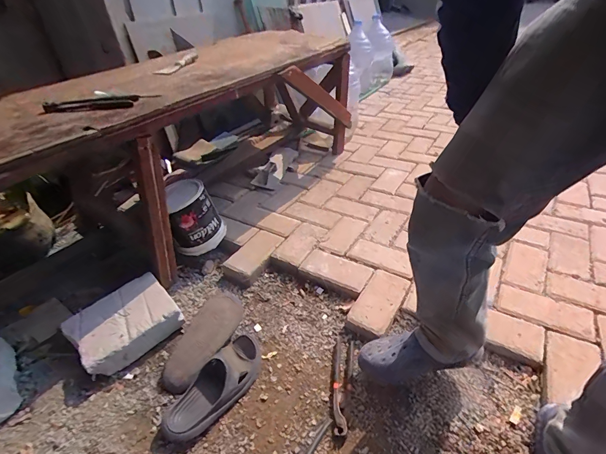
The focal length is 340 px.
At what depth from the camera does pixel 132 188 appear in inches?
61.85

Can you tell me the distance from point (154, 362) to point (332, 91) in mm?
1332

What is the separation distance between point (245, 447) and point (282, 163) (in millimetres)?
1192

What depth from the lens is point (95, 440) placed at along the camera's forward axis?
0.713 metres

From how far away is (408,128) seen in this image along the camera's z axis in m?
2.006

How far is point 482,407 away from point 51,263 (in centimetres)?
121.7

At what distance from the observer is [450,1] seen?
0.405 m

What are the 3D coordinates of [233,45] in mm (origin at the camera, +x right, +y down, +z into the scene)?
(-305, -795, 1477)

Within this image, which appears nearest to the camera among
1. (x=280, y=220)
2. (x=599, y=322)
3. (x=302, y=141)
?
(x=599, y=322)

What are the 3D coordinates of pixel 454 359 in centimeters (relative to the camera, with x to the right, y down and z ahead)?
(31.4, 27.4, 70.0)

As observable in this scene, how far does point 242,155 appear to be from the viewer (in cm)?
159.1

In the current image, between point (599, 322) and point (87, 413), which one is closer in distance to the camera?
point (87, 413)

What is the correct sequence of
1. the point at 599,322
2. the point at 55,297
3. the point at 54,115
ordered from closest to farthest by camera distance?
the point at 54,115 < the point at 599,322 < the point at 55,297

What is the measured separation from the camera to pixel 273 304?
1.005m

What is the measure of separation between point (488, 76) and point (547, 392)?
686mm

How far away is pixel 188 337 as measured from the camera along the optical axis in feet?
2.773

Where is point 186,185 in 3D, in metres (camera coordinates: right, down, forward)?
(-0.390, -0.140, 1.125)

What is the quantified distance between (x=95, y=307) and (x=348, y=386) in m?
0.673

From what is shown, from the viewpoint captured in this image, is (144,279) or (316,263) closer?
(144,279)

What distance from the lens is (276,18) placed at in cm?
230.8

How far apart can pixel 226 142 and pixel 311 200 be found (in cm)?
72.0

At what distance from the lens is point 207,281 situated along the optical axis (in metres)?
1.080

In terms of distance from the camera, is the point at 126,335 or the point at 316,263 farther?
the point at 316,263
